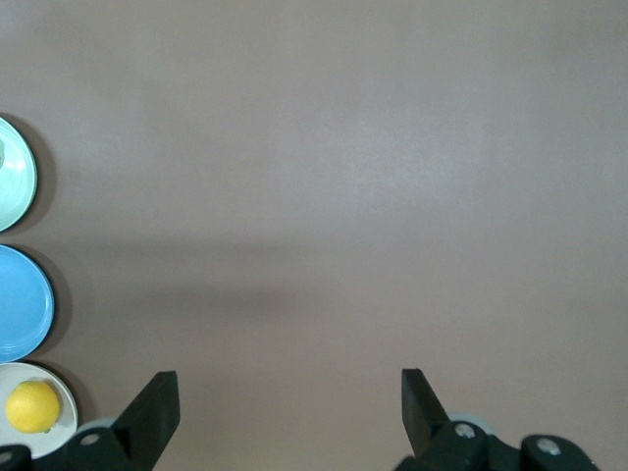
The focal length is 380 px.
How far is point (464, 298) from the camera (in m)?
0.603
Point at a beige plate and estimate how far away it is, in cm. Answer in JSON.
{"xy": [68, 397], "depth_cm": 61.4}
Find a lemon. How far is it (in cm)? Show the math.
Pixel: (31, 406)
Edge pixels: (32, 381), (32, 433)
Size in pixels = 433 − 381 = 52 px
Real size ≈ 7.8 cm
Depth = focal length × real size ÷ size in pixels = 380 × 7.8 ÷ 52 = 57.0 cm
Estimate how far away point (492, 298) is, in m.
0.602
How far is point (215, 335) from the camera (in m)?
0.619
